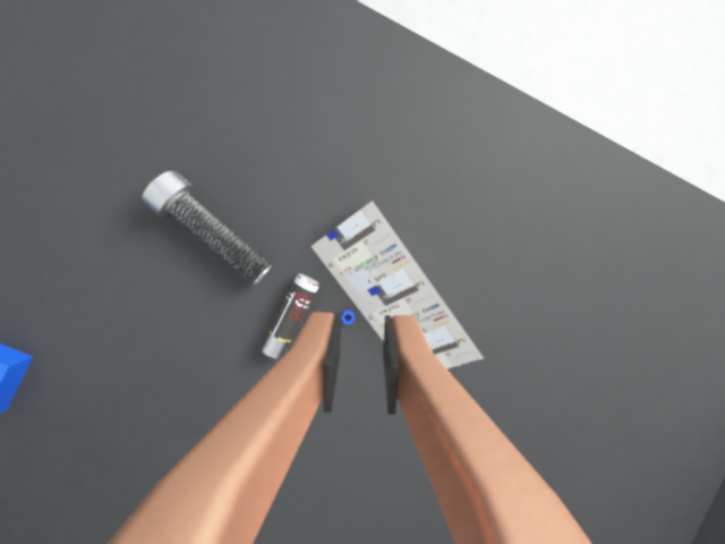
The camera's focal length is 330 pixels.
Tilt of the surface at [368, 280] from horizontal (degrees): 37
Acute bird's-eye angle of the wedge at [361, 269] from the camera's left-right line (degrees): 54
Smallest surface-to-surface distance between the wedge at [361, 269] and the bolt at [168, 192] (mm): 34
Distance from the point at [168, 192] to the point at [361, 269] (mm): 141
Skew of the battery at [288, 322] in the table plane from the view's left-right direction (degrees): 62
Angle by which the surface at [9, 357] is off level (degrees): 90
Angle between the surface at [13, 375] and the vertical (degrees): 0
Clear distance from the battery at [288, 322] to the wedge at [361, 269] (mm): 14
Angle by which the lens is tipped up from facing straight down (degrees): 9
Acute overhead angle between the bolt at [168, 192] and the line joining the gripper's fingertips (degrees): 41
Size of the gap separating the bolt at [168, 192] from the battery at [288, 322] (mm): 20
